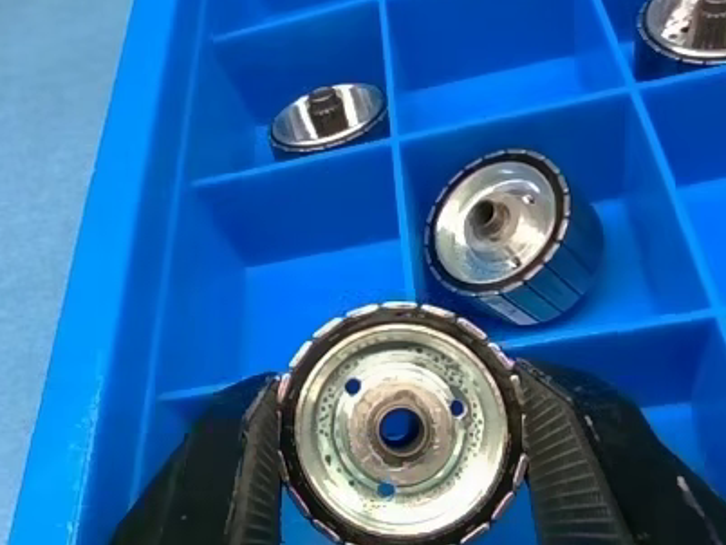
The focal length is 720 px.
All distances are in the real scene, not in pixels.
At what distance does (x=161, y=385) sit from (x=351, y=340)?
0.041 m

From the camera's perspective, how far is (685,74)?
155 mm

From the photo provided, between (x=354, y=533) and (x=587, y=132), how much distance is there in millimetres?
102

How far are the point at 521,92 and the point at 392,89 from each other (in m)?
0.048

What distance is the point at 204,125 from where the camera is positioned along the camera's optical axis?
0.180 m

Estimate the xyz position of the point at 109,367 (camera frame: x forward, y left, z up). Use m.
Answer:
(0.120, 0.044, -0.016)

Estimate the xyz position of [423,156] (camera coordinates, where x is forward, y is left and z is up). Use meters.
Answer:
(0.165, -0.014, 0.027)

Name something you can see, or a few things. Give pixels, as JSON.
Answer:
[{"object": "shiny silver ring-like metal roller", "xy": [403, 428]}]

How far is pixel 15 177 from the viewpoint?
256 mm

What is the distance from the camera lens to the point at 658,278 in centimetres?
14.9

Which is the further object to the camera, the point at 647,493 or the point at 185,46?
the point at 185,46

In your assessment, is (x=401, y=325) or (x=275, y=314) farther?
(x=275, y=314)

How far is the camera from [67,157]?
25.3cm

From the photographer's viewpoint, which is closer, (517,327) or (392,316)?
(392,316)

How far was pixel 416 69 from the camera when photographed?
20.7 centimetres

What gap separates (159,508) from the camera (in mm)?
76

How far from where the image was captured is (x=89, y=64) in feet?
0.924
